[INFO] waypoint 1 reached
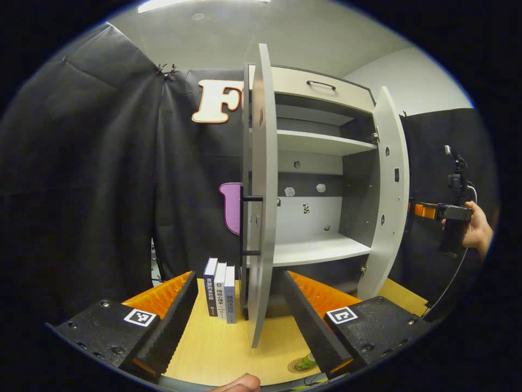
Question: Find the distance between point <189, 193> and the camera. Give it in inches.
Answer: 29.3 inches

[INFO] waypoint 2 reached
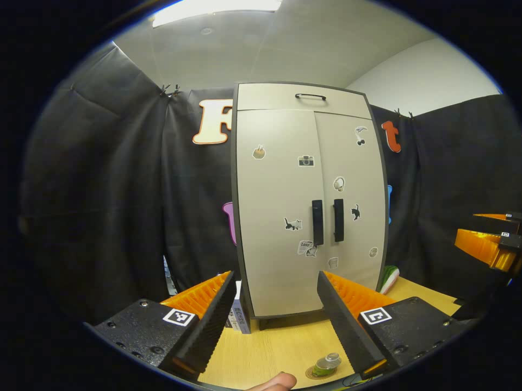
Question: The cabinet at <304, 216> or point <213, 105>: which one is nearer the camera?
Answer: the cabinet at <304, 216>

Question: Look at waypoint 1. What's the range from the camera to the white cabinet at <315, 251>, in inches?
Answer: 23.5 inches

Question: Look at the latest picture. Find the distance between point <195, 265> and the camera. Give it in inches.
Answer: 30.3 inches

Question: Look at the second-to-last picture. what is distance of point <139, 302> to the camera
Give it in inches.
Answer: 2.8 inches

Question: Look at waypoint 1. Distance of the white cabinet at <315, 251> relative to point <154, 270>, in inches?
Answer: 29.7 inches

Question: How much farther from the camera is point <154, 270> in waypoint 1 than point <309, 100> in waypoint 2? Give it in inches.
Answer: 6.7 inches

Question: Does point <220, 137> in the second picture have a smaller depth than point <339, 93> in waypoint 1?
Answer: no

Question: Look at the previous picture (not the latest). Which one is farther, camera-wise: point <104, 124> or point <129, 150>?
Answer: point <129, 150>

